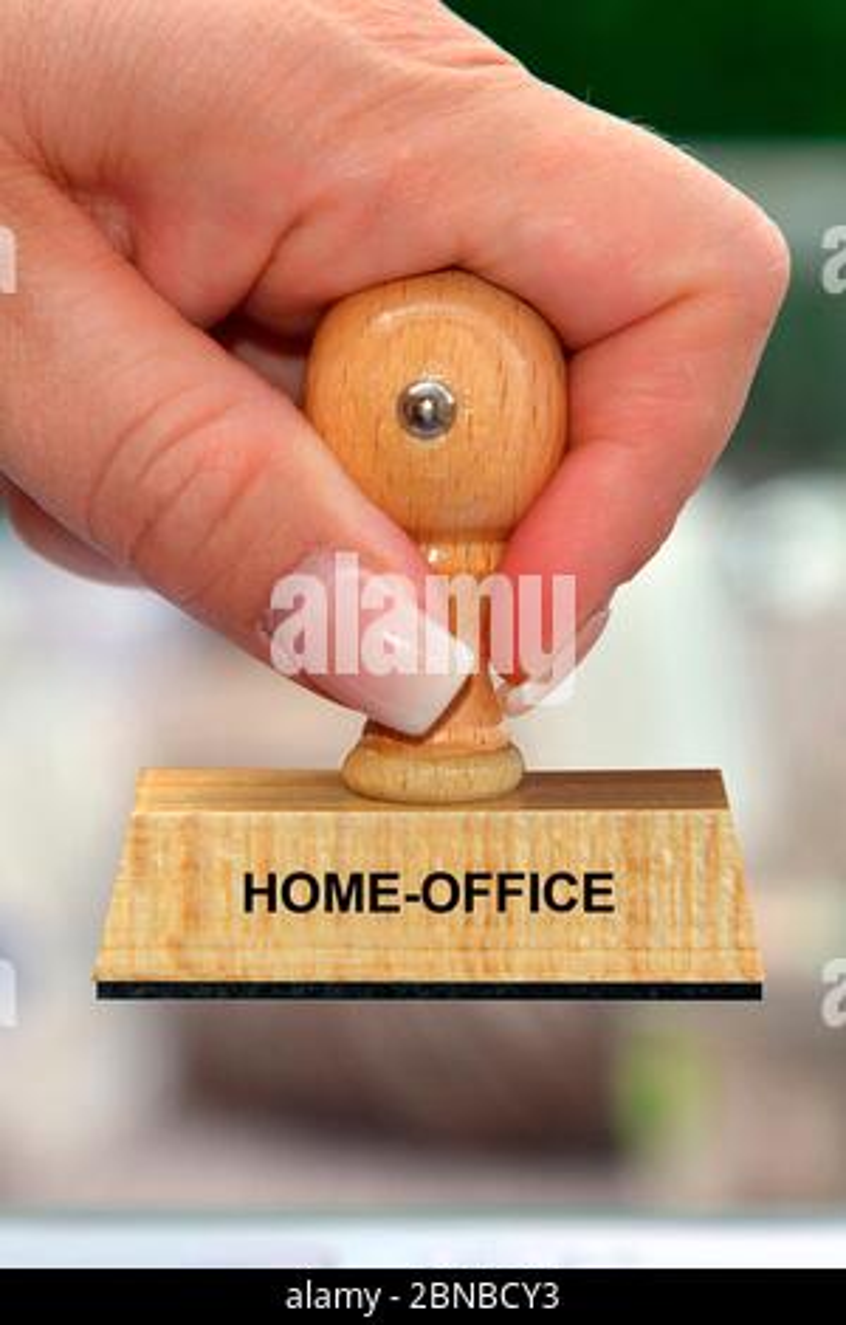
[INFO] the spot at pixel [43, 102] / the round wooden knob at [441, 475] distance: 56 mm
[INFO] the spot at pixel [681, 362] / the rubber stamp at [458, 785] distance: 52 mm
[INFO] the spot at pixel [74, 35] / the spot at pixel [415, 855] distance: 92 mm
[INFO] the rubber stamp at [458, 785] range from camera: 366 mm
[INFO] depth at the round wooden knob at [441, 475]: 353 mm
